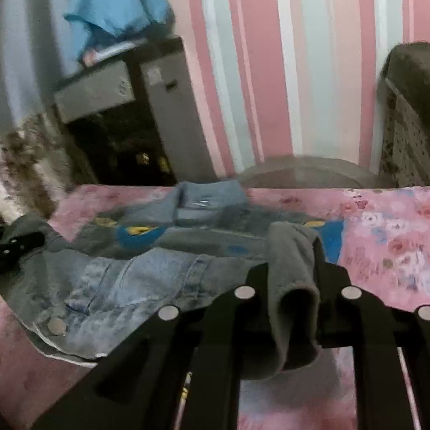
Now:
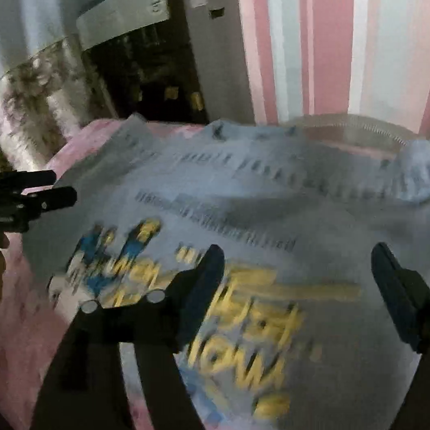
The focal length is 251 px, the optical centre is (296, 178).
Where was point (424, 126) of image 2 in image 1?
[363, 155]
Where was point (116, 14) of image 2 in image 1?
[89, 94]
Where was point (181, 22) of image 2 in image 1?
[144, 101]
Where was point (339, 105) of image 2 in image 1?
[285, 151]
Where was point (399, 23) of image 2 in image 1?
[324, 71]
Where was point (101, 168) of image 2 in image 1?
[103, 224]
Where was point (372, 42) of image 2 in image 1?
[303, 92]
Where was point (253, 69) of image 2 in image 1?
[208, 129]
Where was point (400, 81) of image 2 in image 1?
[333, 121]
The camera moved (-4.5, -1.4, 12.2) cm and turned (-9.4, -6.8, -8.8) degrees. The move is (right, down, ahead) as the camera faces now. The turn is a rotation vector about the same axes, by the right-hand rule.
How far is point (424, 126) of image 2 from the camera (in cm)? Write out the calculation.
In image 1: (363, 155)
Lens distortion: too large to triangulate
Depth by eye ~ 72.9 cm
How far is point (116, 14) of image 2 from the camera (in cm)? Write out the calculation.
In image 1: (89, 94)
Lens distortion: too large to triangulate
Depth by eye ~ 35.0 cm
